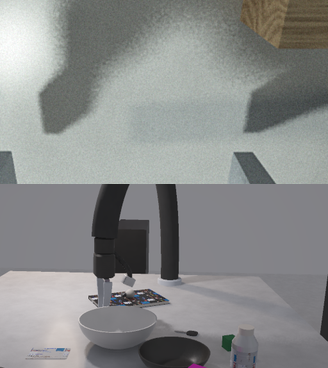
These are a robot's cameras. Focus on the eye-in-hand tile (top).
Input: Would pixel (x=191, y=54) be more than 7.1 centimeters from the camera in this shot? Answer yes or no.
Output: yes
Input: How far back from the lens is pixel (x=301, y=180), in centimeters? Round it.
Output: 13 centimeters
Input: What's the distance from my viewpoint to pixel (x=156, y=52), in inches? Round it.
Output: 4 inches
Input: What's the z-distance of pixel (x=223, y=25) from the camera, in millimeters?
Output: 97 millimeters
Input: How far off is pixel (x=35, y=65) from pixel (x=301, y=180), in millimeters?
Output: 109 millimeters
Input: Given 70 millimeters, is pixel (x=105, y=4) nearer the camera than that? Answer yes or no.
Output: no
